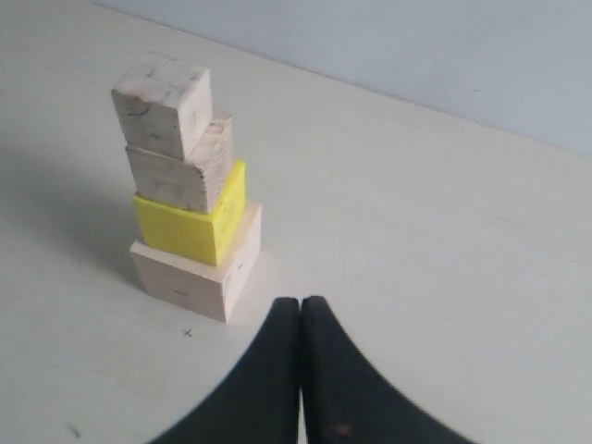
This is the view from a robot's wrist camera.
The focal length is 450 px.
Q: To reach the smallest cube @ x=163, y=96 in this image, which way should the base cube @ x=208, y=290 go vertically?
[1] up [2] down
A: [1]
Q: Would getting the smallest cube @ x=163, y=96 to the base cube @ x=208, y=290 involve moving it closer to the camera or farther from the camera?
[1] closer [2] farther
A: [2]
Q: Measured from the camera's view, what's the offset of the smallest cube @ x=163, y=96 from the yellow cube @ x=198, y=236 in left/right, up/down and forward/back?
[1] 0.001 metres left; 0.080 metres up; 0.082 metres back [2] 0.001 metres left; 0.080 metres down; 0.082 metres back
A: [1]
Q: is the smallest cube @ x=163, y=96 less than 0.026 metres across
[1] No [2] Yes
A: [1]
